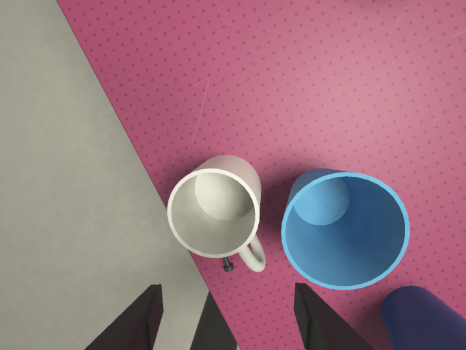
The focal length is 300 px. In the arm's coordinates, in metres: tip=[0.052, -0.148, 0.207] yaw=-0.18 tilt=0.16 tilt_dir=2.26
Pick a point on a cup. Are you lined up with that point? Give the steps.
Cup: at (343, 229)
Where the gripper would land: (247, 208)
Offset right in the image ≈ 0.094 m
Offset up in the image ≈ -0.011 m
Image right, in the arm's axes = (cos(yaw), sin(yaw)) = (cos(-0.18), sin(-0.18)) = (0.984, -0.179)
Image up, in the arm's axes = (-sin(yaw), cos(yaw)) = (0.179, 0.984)
Move = offset right × image right + offset up × image up = 0.094 × (0.984, -0.179) + (-0.011) × (0.179, 0.984) = (0.091, -0.028) m
Goal = tip + move = (0.052, -0.148) + (0.091, -0.028) = (0.143, -0.176) m
Distance to move = √(0.091² + (-0.028)²) = 0.095 m
Lined up (within 0.02 m)? 0.095 ≥ 0.02, so no
